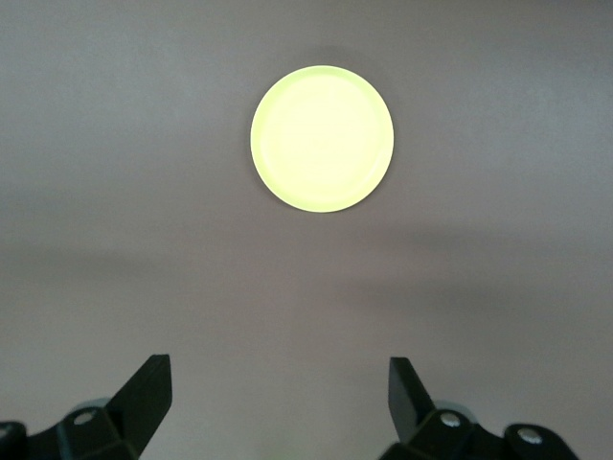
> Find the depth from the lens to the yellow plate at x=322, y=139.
49.3 centimetres.
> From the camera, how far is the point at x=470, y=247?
52.3 centimetres.
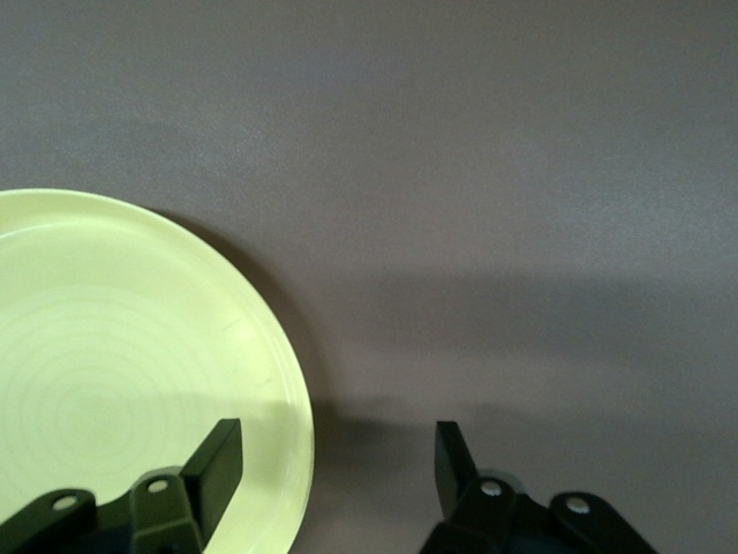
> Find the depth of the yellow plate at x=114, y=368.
17.3 centimetres.
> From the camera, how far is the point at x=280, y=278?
17.6 centimetres.
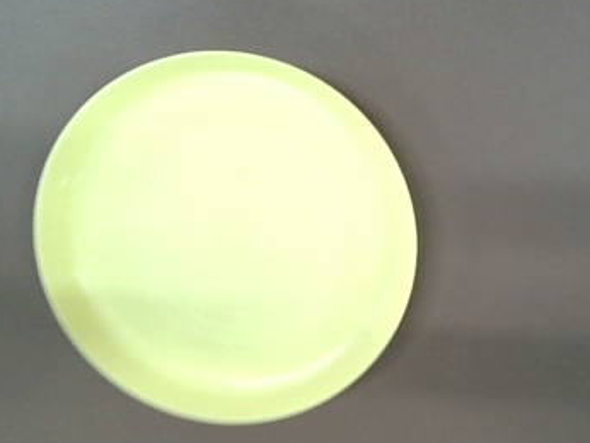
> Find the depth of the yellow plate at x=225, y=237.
33.8 centimetres.
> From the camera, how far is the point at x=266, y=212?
33.3 centimetres.
